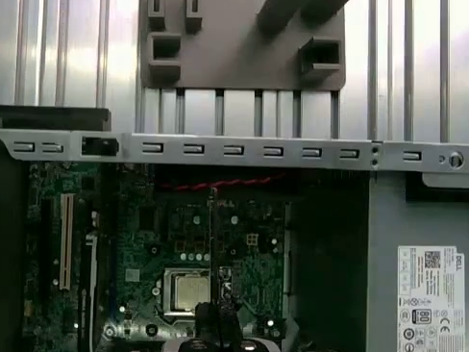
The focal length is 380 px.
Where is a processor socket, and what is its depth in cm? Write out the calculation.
Pixel: (185, 284)
Edge pixels: (186, 268), (186, 316)
Size in pixels = 316 - 268 = 48 px
Physical size ≈ 4.5 cm
Depth = focal length * physical size / size in pixels = 380 * 4.5 / 48 = 35.6 cm
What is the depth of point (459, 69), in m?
0.396
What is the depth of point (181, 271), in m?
0.356
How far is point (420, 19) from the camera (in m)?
0.396
